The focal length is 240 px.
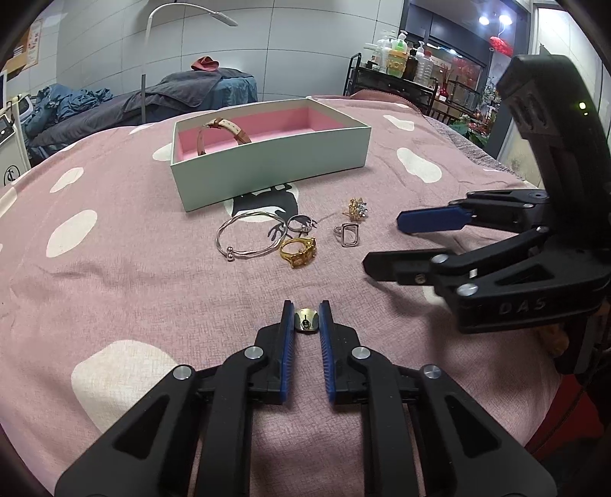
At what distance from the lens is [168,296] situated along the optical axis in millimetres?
121

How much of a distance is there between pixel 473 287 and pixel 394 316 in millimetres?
57

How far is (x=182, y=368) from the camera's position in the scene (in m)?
0.065

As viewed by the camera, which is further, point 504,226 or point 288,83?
point 288,83

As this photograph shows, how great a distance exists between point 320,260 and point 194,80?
3.018ft

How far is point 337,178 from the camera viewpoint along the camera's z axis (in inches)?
9.08

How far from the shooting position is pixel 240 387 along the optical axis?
2.40 inches

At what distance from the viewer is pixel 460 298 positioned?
0.228 ft

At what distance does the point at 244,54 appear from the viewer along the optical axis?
102.6cm

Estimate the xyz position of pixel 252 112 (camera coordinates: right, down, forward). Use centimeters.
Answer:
(-7.4, -18.9, 28.5)

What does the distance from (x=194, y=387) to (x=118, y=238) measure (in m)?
0.153

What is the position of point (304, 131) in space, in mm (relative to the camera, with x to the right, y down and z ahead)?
(0, -173, 322)

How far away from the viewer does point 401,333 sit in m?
0.111

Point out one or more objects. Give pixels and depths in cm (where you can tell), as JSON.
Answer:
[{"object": "square silver ring", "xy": [348, 234]}, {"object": "brown watch", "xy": [225, 124], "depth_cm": 20.3}, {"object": "gold ring", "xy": [298, 250]}, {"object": "bottle rack", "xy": [388, 83], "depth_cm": 72.9}, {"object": "gold flower brooch", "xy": [357, 209], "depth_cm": 18.2}, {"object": "small gold charm", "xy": [307, 319], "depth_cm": 12.0}]

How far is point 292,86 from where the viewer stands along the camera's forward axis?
117.6 centimetres

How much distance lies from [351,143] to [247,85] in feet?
3.219

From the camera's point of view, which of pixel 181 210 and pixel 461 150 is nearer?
pixel 181 210

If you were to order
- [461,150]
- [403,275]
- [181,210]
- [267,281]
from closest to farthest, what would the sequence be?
1. [403,275]
2. [267,281]
3. [181,210]
4. [461,150]
